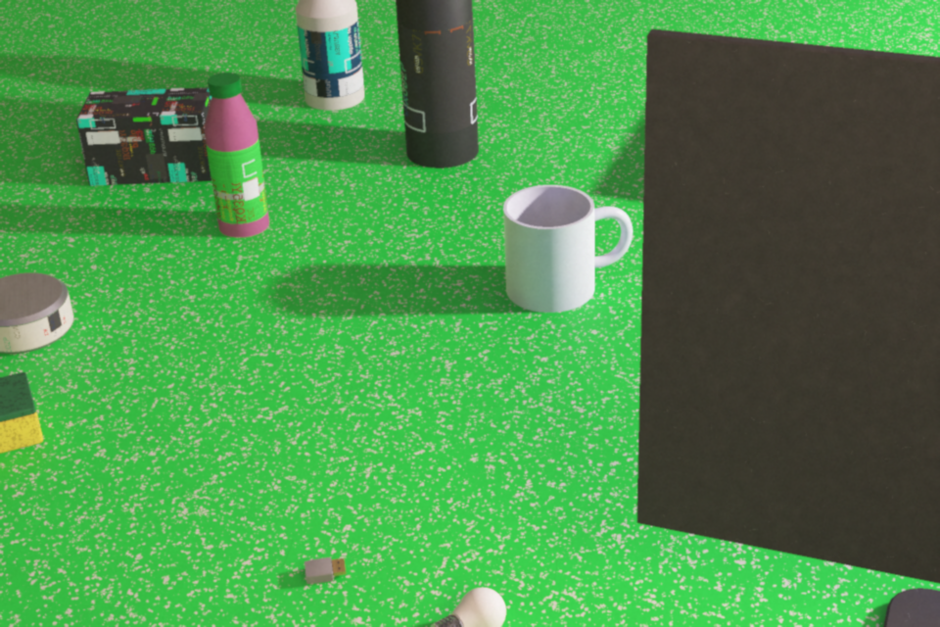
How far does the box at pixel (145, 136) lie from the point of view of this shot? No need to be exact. 5 feet.
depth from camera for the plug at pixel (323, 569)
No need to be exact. 3 feet.
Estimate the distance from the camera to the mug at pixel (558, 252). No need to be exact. 4 feet.
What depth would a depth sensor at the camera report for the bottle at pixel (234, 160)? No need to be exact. 5 feet.
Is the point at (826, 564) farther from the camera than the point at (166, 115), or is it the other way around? The point at (166, 115).
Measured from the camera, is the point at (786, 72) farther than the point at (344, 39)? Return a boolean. False
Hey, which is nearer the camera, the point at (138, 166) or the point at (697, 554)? The point at (697, 554).
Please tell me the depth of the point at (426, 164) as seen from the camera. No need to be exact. 5 feet.
